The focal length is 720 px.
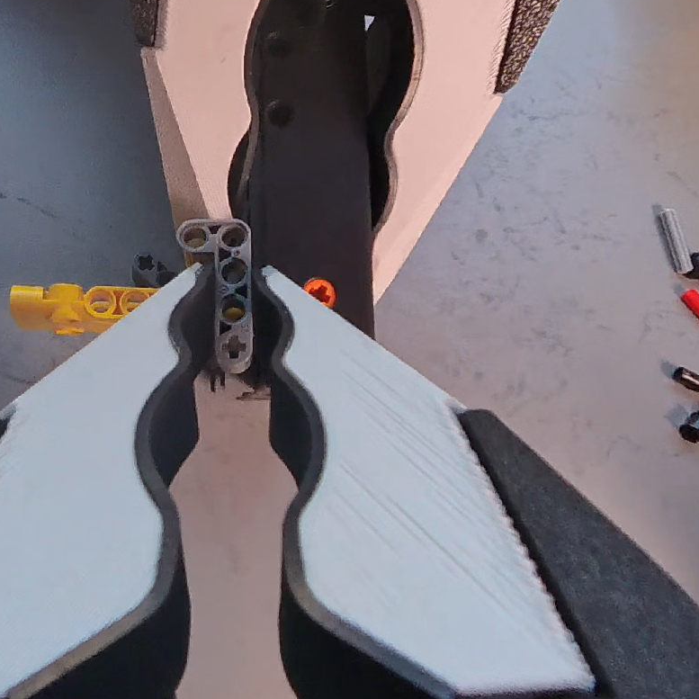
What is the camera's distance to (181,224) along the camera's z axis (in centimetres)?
16.2

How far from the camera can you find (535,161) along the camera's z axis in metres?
0.268

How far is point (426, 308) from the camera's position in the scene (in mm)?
235

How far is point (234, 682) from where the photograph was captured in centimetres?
18.2

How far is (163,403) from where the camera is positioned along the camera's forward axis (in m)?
0.096

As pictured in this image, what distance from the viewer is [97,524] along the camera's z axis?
0.250 ft

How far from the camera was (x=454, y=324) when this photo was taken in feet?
0.776

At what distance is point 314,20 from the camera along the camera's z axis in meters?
0.165

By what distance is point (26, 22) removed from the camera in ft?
0.713

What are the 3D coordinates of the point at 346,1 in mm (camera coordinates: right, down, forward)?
(-3, -80, 168)
